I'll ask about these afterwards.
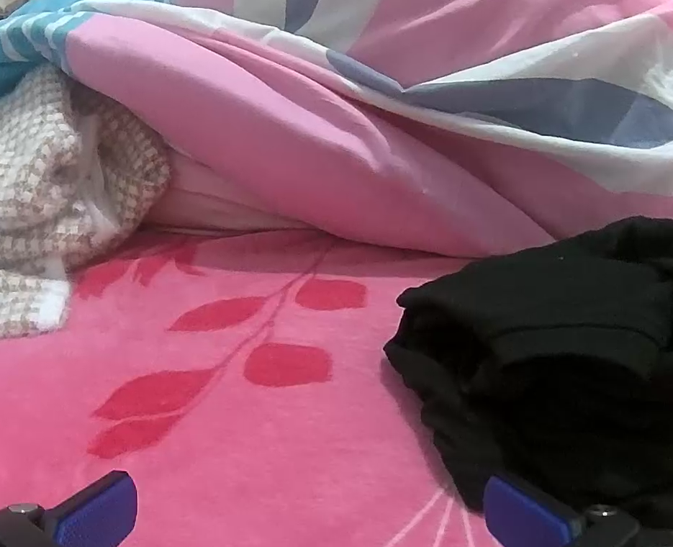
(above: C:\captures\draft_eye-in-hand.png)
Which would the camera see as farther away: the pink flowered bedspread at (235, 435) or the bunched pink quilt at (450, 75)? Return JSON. {"estimate": "bunched pink quilt"}
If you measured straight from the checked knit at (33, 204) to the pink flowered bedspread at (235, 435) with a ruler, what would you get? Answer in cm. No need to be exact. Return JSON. {"estimate_cm": 23}
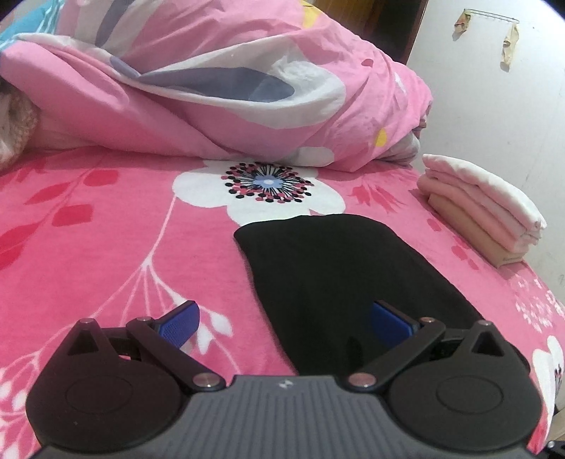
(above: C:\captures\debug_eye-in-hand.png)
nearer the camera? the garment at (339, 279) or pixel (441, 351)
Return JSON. {"estimate": "pixel (441, 351)"}
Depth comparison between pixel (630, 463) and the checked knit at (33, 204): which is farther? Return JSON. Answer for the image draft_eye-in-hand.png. {"estimate": "checked knit at (33, 204)"}
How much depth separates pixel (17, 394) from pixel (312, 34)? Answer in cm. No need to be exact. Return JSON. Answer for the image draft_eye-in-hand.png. {"estimate_cm": 14}
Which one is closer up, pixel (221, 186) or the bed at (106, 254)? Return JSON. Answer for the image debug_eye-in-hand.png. {"estimate": "bed at (106, 254)"}
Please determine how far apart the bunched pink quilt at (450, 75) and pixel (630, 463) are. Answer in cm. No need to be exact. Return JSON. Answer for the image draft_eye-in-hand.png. {"estimate_cm": 26}
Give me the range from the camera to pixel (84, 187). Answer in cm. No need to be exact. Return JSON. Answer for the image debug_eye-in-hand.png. {"estimate_cm": 24}
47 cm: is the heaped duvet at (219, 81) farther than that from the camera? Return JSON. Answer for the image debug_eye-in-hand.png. {"estimate": false}
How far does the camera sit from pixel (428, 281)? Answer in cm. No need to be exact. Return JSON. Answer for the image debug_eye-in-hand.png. {"estimate_cm": 25}
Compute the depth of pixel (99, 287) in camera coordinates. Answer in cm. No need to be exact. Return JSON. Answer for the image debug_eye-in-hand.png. {"estimate_cm": 15}
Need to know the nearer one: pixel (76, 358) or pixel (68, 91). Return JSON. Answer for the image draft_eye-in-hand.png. {"estimate": "pixel (76, 358)"}
